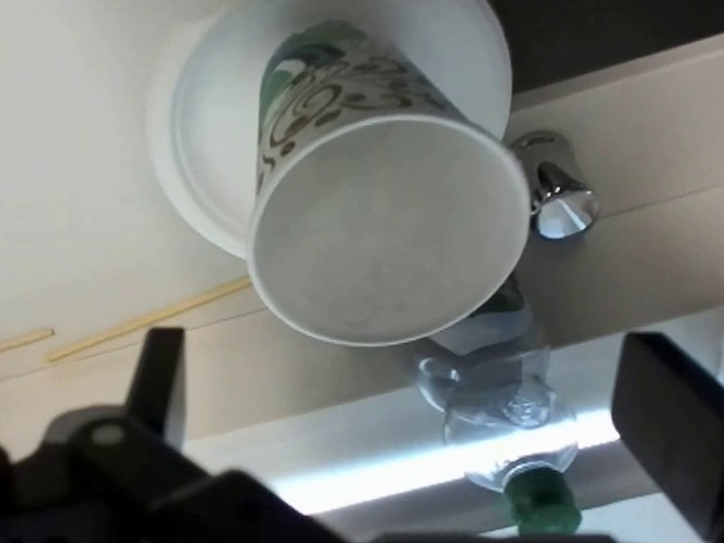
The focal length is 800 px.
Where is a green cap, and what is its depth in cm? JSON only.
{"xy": [545, 512], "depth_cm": 34.8}
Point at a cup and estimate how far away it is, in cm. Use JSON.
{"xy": [390, 210], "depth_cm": 25.8}
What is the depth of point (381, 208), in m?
0.257
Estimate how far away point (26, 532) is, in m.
0.111
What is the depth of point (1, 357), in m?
0.576
